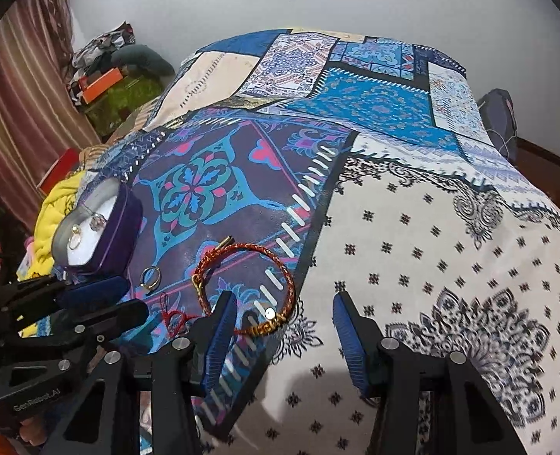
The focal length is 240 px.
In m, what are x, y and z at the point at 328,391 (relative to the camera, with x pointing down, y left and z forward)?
(0.084, -0.025, 0.100)

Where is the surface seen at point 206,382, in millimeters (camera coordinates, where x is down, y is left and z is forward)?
(50, 24, 63)

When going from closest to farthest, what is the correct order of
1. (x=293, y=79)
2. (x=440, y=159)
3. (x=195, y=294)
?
(x=195, y=294), (x=440, y=159), (x=293, y=79)

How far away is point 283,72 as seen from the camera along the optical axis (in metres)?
0.436

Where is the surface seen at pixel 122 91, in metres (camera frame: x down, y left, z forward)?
(-0.872, 0.986, 1.075)

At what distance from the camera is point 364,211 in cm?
14.0

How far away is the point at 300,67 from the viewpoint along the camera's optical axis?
1.432 feet

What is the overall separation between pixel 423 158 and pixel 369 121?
0.151 m

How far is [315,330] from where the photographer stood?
0.123 m

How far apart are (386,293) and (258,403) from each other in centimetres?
9.2

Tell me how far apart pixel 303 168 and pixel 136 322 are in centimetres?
15.0

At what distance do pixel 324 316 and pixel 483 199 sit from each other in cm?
14.4

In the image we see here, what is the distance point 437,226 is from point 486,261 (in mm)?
42

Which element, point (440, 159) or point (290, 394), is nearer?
point (290, 394)

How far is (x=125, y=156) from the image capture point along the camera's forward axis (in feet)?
0.785

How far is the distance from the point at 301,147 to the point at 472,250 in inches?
5.72

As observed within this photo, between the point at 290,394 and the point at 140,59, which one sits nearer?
the point at 290,394

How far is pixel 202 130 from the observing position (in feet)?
0.733

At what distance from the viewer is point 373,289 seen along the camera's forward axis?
12.5 centimetres

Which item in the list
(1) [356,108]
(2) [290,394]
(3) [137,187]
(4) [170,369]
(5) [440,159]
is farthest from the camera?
(1) [356,108]

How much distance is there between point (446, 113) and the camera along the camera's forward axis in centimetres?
32.0

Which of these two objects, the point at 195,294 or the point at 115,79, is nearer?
the point at 195,294

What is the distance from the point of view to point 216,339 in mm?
81
